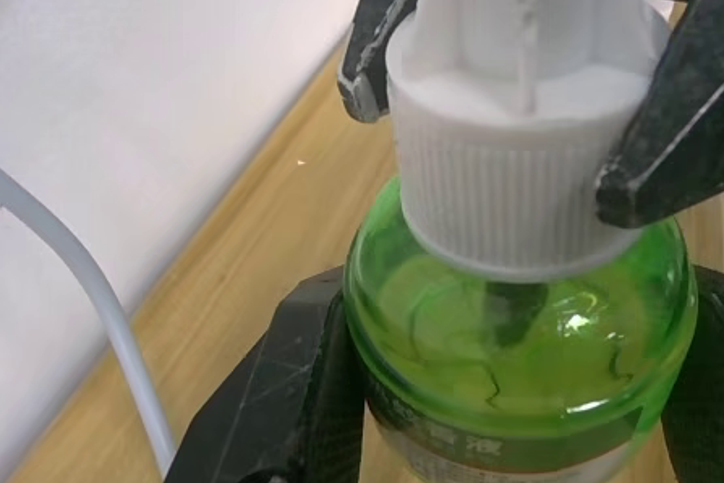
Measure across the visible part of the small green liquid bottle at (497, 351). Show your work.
True size ≈ 3.7 cm
Edges: (349, 328), (675, 379)
Apparent size = √((675 − 349)² + (379 − 328)²) = 330 px
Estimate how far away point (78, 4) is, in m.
0.21
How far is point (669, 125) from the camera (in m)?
0.05
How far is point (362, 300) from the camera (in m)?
0.07
